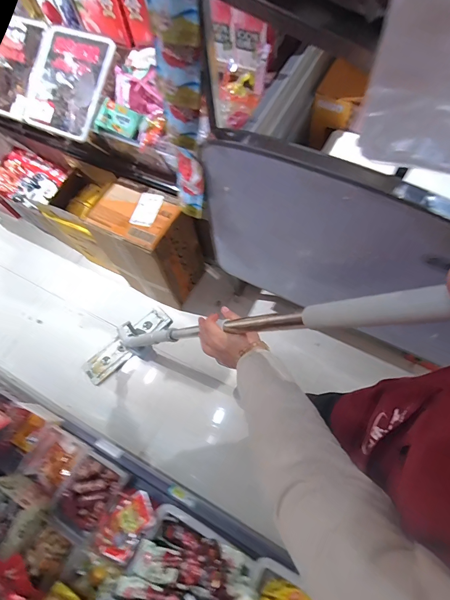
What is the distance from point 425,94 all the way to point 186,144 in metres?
0.451

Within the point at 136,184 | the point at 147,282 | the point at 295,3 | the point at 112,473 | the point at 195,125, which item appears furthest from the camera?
the point at 147,282

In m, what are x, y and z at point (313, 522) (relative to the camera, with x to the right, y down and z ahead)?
(0.078, 0.197, 0.283)

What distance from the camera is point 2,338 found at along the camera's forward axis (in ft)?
4.634

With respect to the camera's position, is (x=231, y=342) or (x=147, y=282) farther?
(x=147, y=282)

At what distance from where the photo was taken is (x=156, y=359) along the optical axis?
4.318 ft

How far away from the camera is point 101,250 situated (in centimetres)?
129.3

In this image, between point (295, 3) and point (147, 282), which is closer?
point (295, 3)

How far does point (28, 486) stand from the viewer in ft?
3.275

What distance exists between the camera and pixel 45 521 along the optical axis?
0.931 metres

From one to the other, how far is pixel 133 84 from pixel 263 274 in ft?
2.199

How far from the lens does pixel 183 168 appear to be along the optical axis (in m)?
0.794

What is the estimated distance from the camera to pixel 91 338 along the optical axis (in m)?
1.364

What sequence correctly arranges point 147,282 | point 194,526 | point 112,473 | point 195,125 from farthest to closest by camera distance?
point 147,282 > point 112,473 > point 194,526 > point 195,125

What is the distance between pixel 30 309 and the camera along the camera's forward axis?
4.742 feet

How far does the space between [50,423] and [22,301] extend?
66.6 cm

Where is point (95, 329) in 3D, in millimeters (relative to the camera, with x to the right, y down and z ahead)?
(-556, 125, 1373)

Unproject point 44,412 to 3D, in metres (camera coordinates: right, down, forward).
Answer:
(-0.612, 0.383, 1.087)

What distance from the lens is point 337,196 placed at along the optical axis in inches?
24.62

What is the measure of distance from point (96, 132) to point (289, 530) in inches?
41.33

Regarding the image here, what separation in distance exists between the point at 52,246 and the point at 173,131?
48.77 inches

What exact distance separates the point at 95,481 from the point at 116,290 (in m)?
0.815

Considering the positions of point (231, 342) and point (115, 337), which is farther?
point (115, 337)
